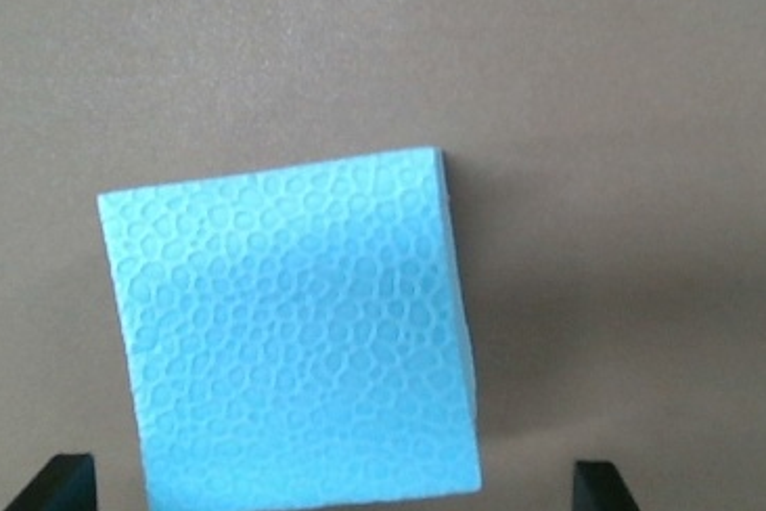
### In the gripper frame, where vertically is the sky-blue block compared with the gripper's line of pointing? [centimetres]
up: 4.1 cm

### sideways offset the sky-blue block vs gripper
[centimetres]
left: 0.8 cm

